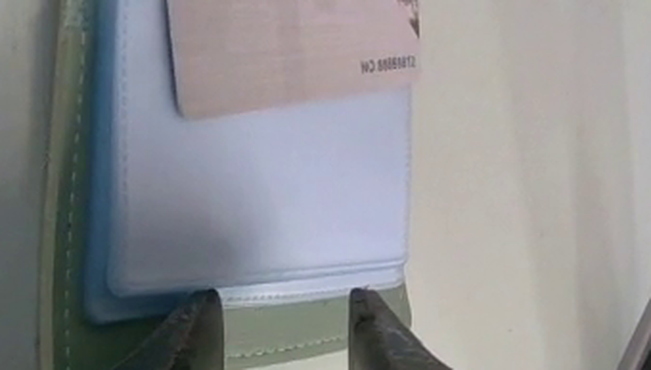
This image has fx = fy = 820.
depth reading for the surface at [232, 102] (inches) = 5.6
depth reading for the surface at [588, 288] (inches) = 14.4
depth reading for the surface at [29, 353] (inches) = 4.8
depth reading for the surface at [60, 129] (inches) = 4.9
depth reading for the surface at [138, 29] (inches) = 5.0
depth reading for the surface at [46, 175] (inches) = 4.9
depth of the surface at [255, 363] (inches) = 6.7
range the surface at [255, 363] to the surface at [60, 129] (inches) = 2.7
